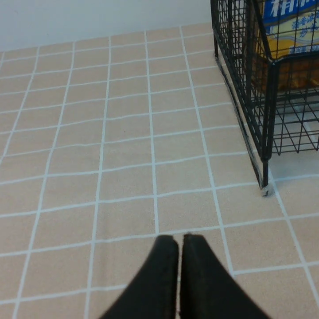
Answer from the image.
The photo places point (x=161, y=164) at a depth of 381mm.
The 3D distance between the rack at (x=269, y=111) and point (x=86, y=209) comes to 176mm.
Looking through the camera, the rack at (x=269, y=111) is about 289mm away.
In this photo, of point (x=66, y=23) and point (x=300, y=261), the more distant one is point (x=66, y=23).
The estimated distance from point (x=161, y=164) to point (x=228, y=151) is 66mm.
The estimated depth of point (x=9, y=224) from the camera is 350mm.
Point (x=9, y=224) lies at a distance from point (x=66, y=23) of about 346mm.
